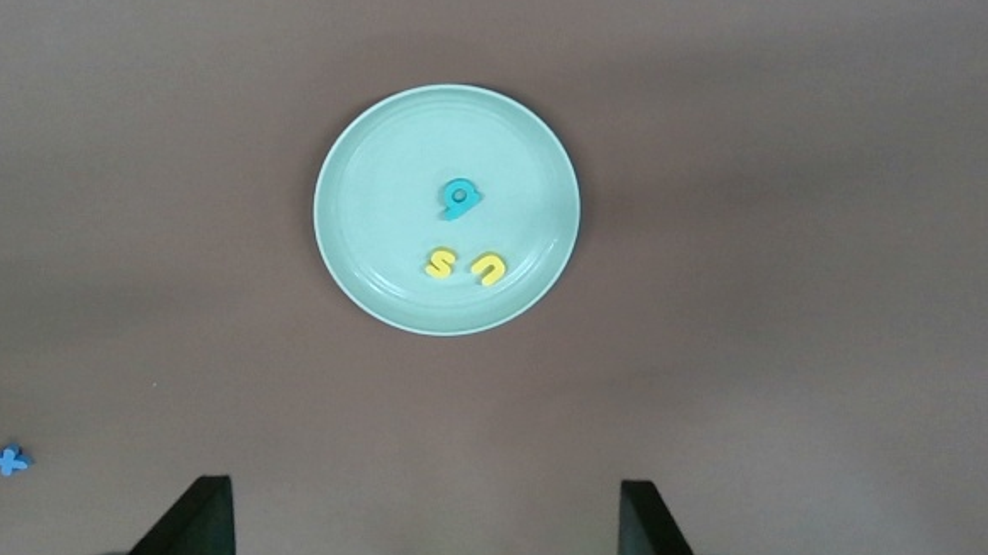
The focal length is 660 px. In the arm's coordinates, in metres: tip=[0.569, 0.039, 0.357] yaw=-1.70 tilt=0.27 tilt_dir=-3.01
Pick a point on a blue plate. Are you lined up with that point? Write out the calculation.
Blue plate: at (447, 206)
Going straight down, the gripper lands at: (421, 162)
Offset right in the image ≈ 0.018 m
Offset up in the image ≈ -0.036 m
Image right, in the arm's axes = (cos(yaw), sin(yaw)) = (cos(-1.70), sin(-1.70)) = (-0.129, -0.992)
Image up, in the arm's axes = (-sin(yaw), cos(yaw)) = (0.992, -0.129)
Move = offset right * image right + offset up * image up = 0.018 * (-0.129, -0.992) + (-0.036) * (0.992, -0.129) = (-0.038, -0.013) m
Target = tip + move = (0.569, 0.039) + (-0.038, -0.013) = (0.531, 0.026) m
Distance to move = sqrt((-0.038)^2 + (-0.013)^2) = 0.040 m
Lined up (within 0.02 m)? 0.040 >= 0.02, so no
